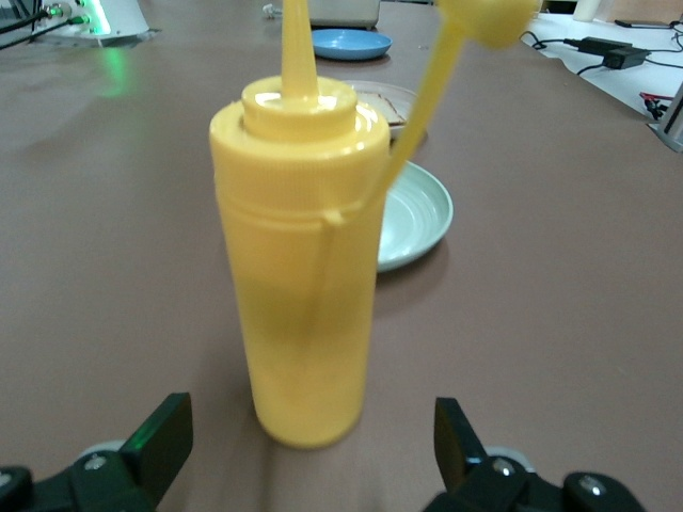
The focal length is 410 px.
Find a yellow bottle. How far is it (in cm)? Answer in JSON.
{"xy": [300, 152], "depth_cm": 11.9}
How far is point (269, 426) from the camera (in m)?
0.215
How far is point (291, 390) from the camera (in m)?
0.187
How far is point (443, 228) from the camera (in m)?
0.337
